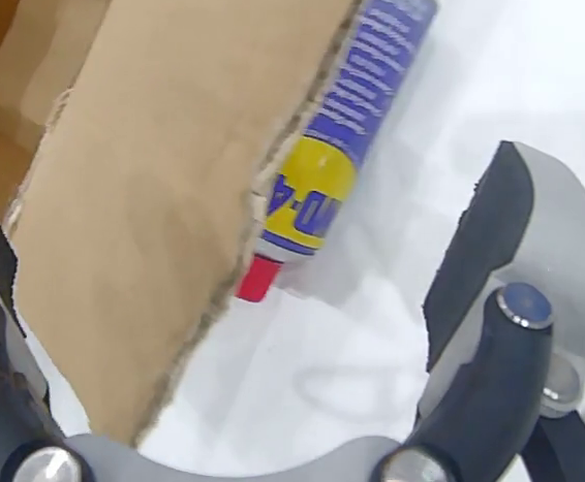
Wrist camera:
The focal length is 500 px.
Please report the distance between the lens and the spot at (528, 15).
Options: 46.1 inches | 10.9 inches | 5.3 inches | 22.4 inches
10.9 inches
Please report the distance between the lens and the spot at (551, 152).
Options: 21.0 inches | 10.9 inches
10.9 inches
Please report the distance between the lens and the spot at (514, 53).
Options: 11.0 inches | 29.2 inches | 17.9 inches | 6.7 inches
11.0 inches
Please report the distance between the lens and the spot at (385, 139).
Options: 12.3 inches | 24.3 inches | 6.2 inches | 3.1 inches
12.3 inches
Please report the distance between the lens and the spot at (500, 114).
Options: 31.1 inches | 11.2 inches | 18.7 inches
11.2 inches
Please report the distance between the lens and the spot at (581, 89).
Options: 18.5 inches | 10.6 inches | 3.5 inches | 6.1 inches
10.6 inches
